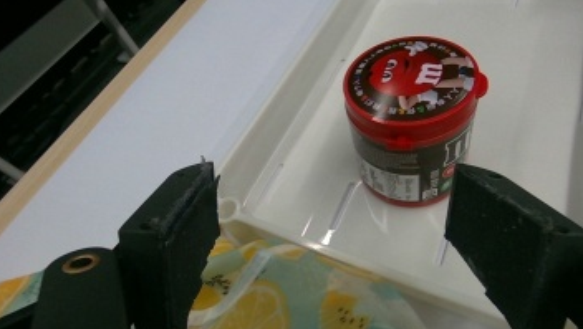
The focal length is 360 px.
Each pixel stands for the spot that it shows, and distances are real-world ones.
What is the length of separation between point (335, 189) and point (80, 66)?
81.67 inches

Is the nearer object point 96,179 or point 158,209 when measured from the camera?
point 158,209

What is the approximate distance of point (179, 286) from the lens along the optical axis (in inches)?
2.87

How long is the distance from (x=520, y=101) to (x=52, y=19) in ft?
6.414

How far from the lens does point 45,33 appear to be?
5.245ft

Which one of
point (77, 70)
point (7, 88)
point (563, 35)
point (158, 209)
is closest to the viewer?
point (158, 209)

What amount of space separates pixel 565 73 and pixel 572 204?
0.104 metres

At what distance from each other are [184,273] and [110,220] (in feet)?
0.782

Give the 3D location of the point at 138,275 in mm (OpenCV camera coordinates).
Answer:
(-29, 21, 68)

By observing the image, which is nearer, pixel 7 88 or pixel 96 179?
pixel 96 179

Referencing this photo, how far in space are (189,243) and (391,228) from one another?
15.7cm

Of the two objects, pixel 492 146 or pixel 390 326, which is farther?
pixel 492 146

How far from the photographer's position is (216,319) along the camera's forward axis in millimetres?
171

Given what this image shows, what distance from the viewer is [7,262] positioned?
11.27 inches

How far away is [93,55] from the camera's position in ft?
6.346

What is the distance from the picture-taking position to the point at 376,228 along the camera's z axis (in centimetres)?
21.4

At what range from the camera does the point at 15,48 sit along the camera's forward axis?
1.560m

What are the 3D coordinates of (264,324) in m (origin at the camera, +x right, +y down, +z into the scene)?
(-0.011, 0.066, 0.148)

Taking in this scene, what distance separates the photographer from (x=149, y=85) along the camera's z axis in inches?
15.05

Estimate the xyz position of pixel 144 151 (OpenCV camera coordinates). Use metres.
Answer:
(-0.129, -0.012, 0.319)

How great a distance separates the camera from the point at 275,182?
257mm

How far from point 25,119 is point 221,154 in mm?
1902

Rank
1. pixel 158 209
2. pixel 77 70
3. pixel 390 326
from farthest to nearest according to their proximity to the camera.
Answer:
pixel 77 70
pixel 390 326
pixel 158 209
